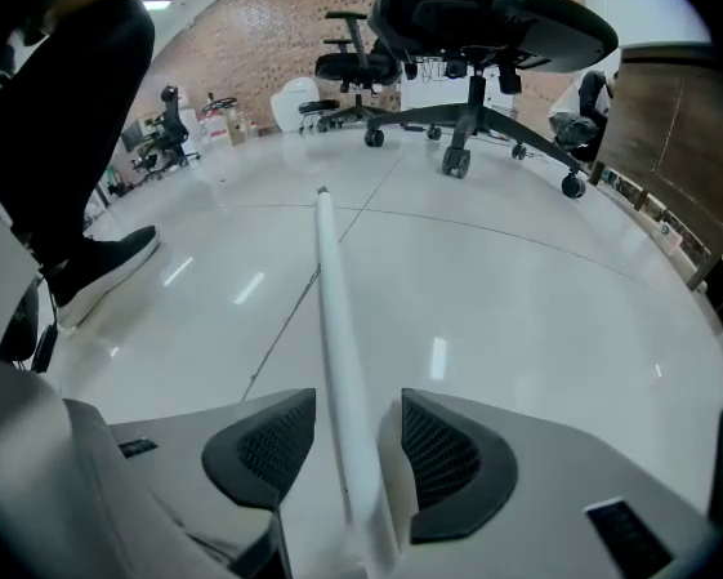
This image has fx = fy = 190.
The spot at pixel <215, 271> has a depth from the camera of 21.6 cm.
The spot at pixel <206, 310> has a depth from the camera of 17.7 cm.
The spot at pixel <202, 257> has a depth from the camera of 23.8 cm.
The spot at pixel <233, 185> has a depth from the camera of 45.3 cm.
